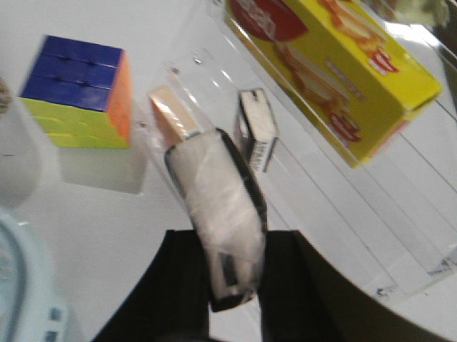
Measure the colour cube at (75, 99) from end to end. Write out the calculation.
Physical size ~ 12.4 cm
Edge pixels: (73, 146), (79, 42)
Apparent size = sqrt((79 - 73)**2 + (146 - 42)**2) = 104 px
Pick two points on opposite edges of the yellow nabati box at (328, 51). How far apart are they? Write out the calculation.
Physical size ~ 9.2 cm
Edge pixels: (285, 91), (369, 16)
Apparent size = sqrt((369 - 285)**2 + (91 - 16)**2) = 113 px
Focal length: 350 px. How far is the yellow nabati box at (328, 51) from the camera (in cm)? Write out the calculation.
Depth = focal length * physical size / apparent size = 350 * 9.2 / 113 = 28.5 cm
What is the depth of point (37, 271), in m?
0.206
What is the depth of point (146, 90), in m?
0.486
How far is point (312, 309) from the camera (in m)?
0.084
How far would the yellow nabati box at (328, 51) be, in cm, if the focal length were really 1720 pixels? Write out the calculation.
Depth = focal length * physical size / apparent size = 1720 * 9.2 / 113 = 140.0 cm
